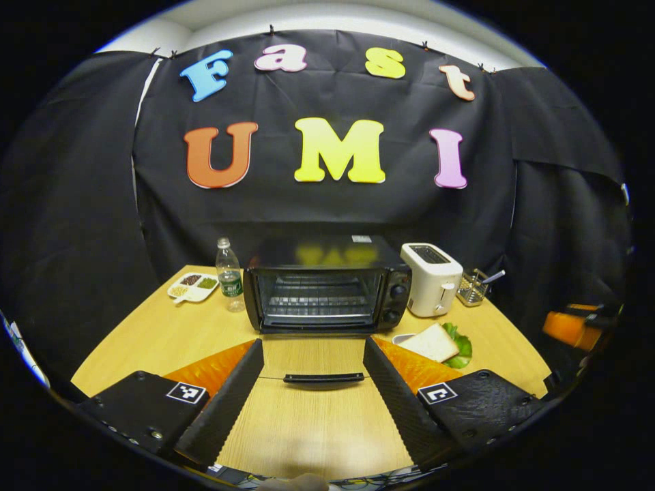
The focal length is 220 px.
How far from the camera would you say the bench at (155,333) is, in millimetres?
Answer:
Close to 373 millimetres.
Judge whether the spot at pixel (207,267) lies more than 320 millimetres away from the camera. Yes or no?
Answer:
yes
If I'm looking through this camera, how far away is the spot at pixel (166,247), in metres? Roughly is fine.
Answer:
It's 0.77 metres away.
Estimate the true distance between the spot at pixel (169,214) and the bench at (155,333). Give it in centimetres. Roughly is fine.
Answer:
59 centimetres or so.
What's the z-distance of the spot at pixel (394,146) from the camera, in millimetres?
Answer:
The depth is 770 millimetres.
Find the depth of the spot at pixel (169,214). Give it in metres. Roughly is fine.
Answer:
About 0.74 metres.
